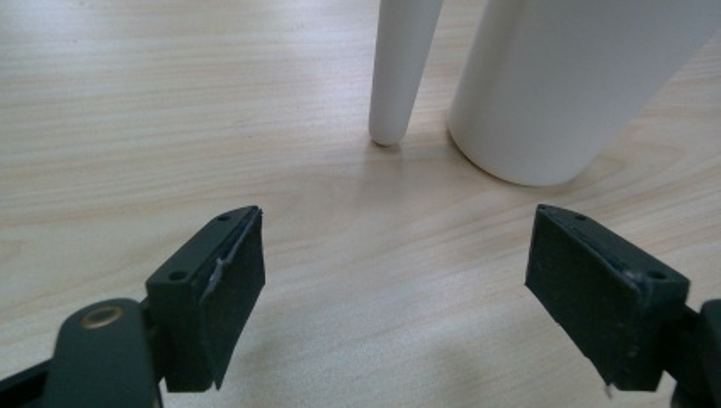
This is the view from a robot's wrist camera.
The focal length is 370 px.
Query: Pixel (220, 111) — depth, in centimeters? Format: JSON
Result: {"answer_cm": 17.6}
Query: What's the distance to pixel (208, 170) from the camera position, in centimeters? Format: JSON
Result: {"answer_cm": 15.4}
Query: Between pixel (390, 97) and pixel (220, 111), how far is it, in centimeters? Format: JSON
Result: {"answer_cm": 8.4}
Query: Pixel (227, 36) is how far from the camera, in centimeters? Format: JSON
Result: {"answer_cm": 21.3}
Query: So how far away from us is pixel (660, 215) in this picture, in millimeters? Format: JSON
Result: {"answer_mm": 166}
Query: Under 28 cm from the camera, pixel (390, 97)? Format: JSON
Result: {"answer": true}
